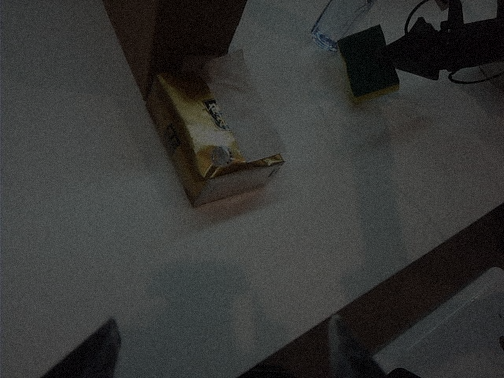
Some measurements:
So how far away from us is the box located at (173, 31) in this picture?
34.5 centimetres or so.
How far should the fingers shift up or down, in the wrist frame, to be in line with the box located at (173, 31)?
4.5 centimetres up in the wrist view.
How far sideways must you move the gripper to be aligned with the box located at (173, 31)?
About 7.6 centimetres to the left, I think.
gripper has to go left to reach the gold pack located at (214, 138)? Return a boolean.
true
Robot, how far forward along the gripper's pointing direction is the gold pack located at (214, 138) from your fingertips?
Approx. 27.2 centimetres.
